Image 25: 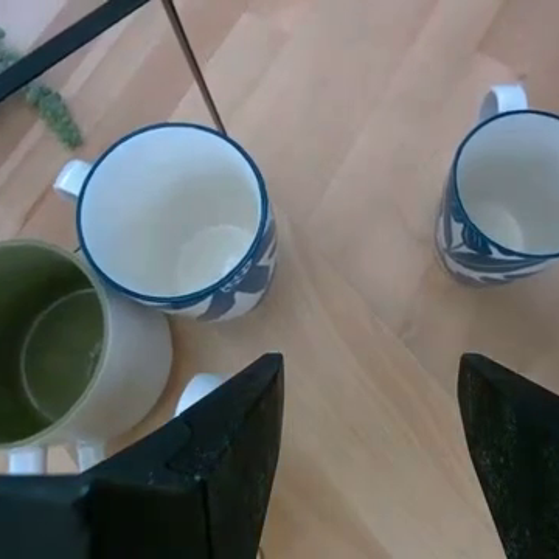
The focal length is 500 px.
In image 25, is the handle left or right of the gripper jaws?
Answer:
left
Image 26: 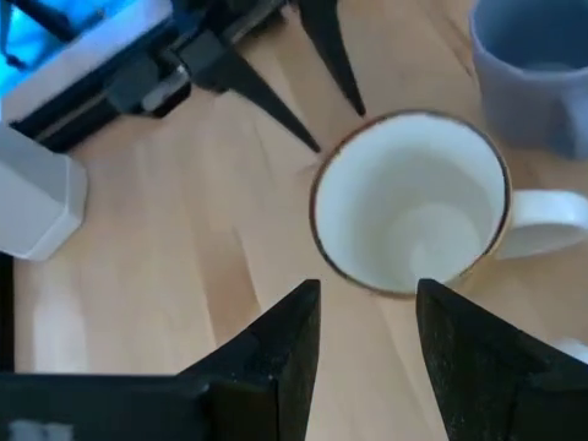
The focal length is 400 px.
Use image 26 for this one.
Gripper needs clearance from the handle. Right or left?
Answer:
left
